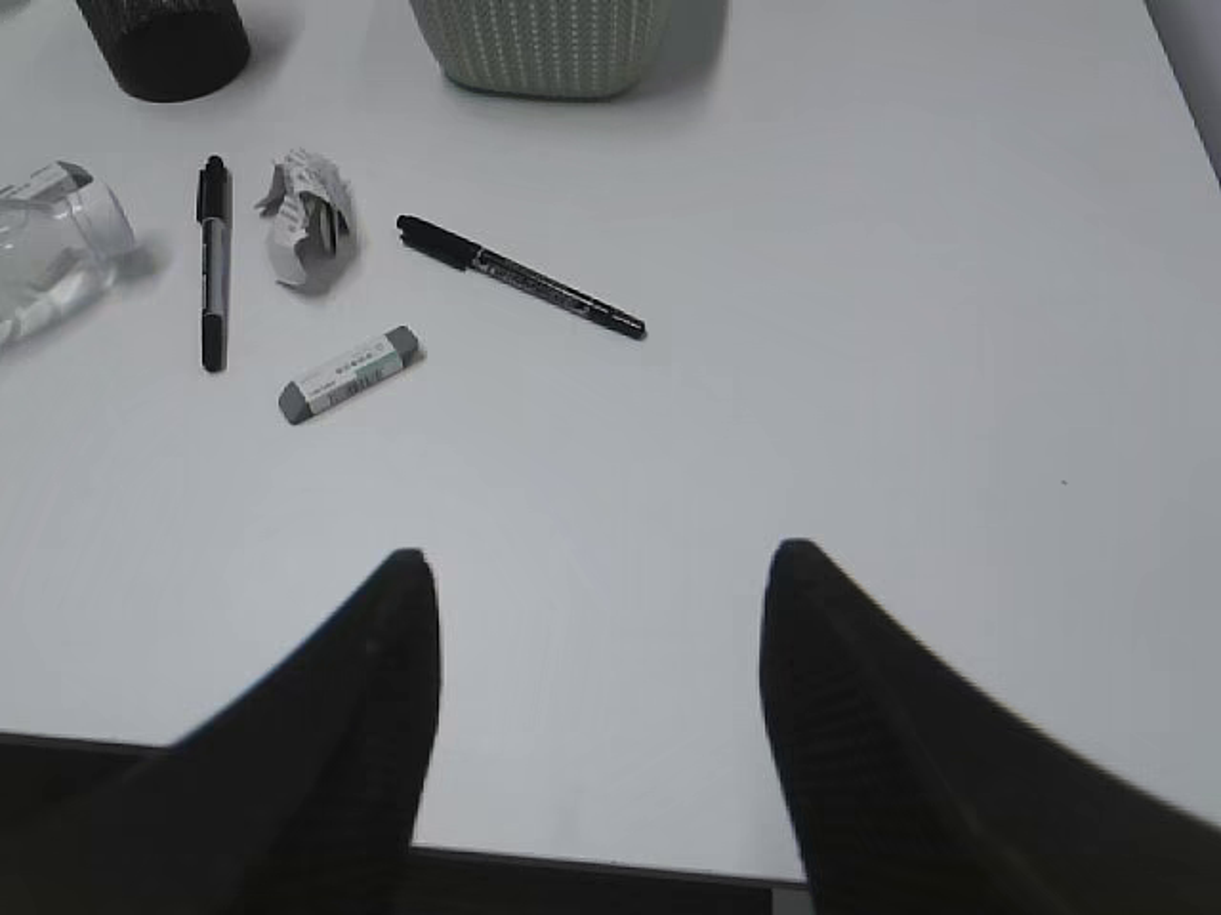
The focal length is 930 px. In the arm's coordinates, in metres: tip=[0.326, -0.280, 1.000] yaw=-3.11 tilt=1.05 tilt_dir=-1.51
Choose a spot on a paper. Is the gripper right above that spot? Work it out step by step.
Paper: pixel (308, 199)
Where the gripper would land: (628, 902)
Error right in the picture ≈ -0.138 m
Error up in the picture ≈ 0.285 m
Picture right, in the arm's axes = (cos(yaw), sin(yaw)) = (cos(-3.11), sin(-3.11)) = (-1.000, -0.032)
Picture up, in the arm's axes = (-sin(yaw), cos(yaw)) = (0.032, -1.000)
Move = error right × picture right + error up × picture up = -0.138 × (-1.000, -0.032) + 0.285 × (0.032, -1.000) = (0.147, -0.281) m
Goal = tip + move = (0.326, -0.280) + (0.147, -0.281) = (0.473, -0.561) m
Distance to move = √(0.147² + (-0.281)²) = 0.317 m
Lined up (within 0.02 m)? 0.317 ≥ 0.02, so no
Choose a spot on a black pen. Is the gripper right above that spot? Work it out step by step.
Black pen: pixel (430, 239)
Where the gripper would land: (628, 902)
Error right in the picture ≈ -0.089 m
Error up in the picture ≈ 0.289 m
Picture right, in the arm's axes = (cos(yaw), sin(yaw)) = (cos(-3.11), sin(-3.11)) = (-1.000, -0.032)
Picture up, in the arm's axes = (-sin(yaw), cos(yaw)) = (0.032, -1.000)
Move = error right × picture right + error up × picture up = -0.089 × (-1.000, -0.032) + 0.289 × (0.032, -1.000) = (0.098, -0.286) m
Goal = tip + move = (0.326, -0.280) + (0.098, -0.286) = (0.424, -0.566) m
Distance to move = √(0.098² + (-0.286)²) = 0.302 m
Lined up (within 0.02 m)? 0.302 ≥ 0.02, so no
